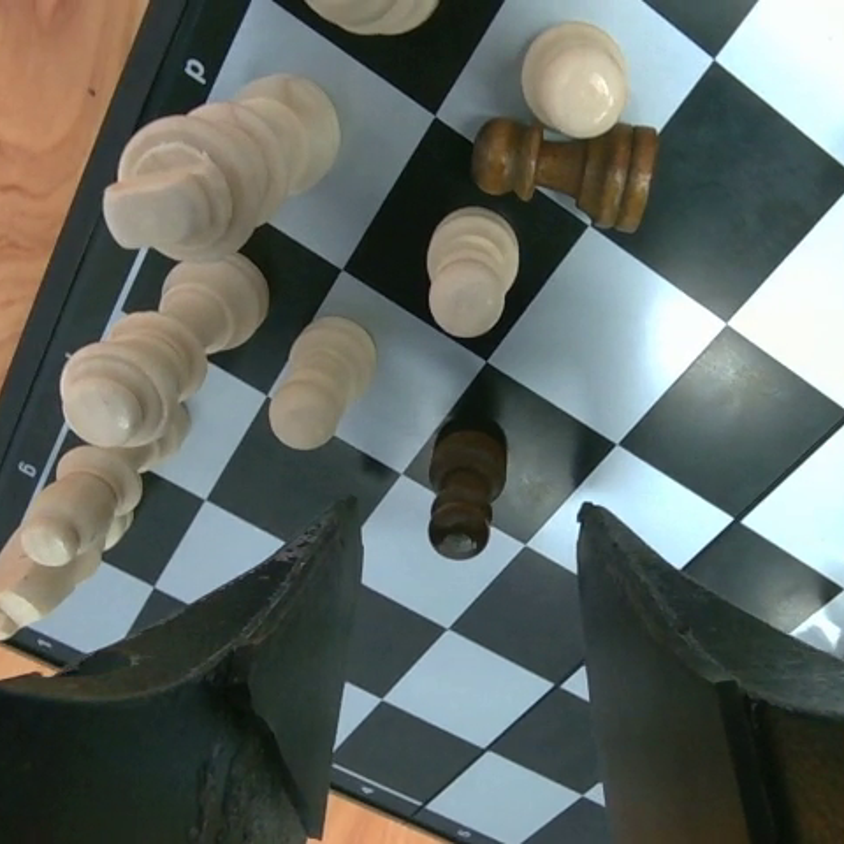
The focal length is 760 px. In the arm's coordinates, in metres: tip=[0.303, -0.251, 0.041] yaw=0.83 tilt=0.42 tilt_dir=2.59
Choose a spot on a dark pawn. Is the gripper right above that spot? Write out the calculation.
Dark pawn: pixel (468, 491)
Where the gripper would land: (469, 518)
Error right in the picture ≈ 0.000 m
Error up in the picture ≈ 0.009 m
Picture right, in the arm's axes = (cos(yaw), sin(yaw)) = (cos(0.83), sin(0.83)) = (0.675, 0.738)
Picture up, in the arm's axes = (-sin(yaw), cos(yaw)) = (-0.738, 0.675)
Move = error right × picture right + error up × picture up = 0.000 × (0.675, 0.738) + 0.009 × (-0.738, 0.675) = (-0.007, 0.006) m
Target = tip + move = (0.303, -0.251) + (-0.007, 0.006) = (0.296, -0.245) m
Distance to move = √((-0.007)² + 0.006²) = 0.009 m
Lined up (within 0.02 m)? 0.009 < 0.02, so yes
